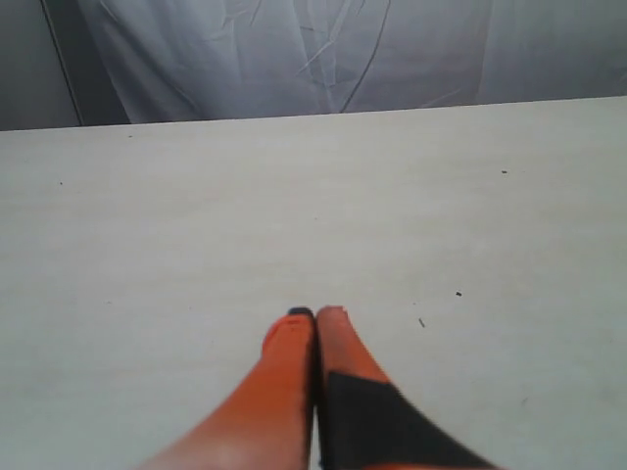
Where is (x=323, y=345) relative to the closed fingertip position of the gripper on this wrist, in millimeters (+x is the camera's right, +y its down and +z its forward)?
(1, -6, -23)

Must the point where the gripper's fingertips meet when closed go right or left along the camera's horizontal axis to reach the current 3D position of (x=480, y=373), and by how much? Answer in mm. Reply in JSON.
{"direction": "right", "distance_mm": 108}

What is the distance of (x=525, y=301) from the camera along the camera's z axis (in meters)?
0.37

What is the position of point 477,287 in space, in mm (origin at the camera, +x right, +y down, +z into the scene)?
(131, 59, 383)

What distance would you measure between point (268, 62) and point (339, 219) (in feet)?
1.39

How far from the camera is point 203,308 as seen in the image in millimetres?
370

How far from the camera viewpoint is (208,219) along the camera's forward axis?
18.50 inches

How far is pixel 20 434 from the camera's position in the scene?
0.29 m

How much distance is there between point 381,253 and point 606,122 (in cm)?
42.3

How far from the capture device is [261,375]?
0.08 m

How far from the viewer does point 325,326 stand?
10.5cm

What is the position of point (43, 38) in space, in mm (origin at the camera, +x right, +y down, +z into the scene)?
(-491, -320, 892)

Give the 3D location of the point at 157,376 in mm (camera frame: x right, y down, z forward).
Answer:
(-102, 107, 320)

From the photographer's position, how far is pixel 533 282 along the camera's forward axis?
0.39 meters

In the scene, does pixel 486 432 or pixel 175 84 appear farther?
pixel 175 84

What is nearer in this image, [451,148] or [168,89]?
[451,148]

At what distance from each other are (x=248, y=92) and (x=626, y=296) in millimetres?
633

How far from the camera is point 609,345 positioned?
0.33 m

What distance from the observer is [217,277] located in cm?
39.9

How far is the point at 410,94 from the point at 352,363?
31.29 inches

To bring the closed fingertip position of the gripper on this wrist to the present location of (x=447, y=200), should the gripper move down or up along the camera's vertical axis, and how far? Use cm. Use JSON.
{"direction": "up", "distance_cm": 4.5}

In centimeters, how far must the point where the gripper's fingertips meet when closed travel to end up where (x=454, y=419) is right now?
21.0

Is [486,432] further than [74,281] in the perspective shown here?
No

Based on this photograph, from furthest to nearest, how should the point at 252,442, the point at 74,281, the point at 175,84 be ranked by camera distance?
the point at 175,84, the point at 74,281, the point at 252,442

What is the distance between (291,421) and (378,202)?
0.43 metres

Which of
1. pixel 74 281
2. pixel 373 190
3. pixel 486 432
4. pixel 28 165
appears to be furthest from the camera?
pixel 28 165

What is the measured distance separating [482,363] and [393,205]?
0.20 meters
